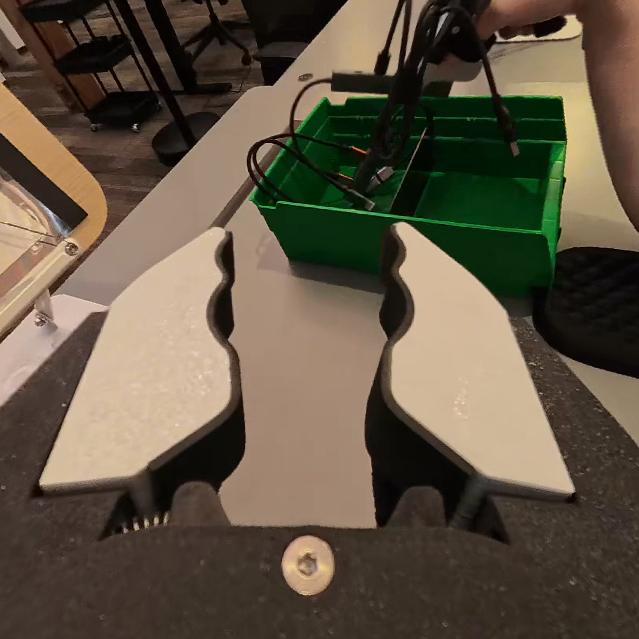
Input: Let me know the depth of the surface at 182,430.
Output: around 7.1 cm
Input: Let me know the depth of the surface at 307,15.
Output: around 130.1 cm
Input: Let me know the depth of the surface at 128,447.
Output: around 6.8 cm
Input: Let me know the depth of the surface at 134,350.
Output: around 8.3 cm
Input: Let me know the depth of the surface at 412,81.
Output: around 37.0 cm
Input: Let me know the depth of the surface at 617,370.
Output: around 36.9 cm
